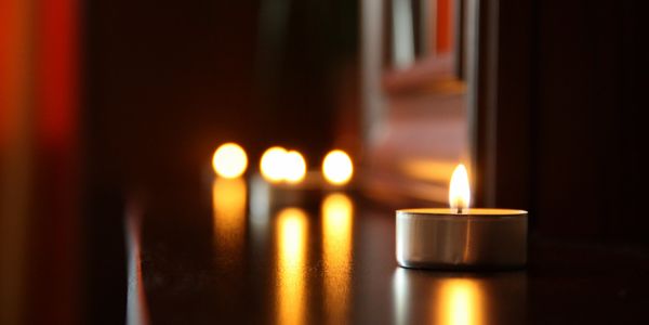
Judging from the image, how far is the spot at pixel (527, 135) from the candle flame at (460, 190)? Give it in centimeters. 12.9cm
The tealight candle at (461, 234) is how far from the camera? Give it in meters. 0.431m
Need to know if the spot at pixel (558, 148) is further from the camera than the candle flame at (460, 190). yes
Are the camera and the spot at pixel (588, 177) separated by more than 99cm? no
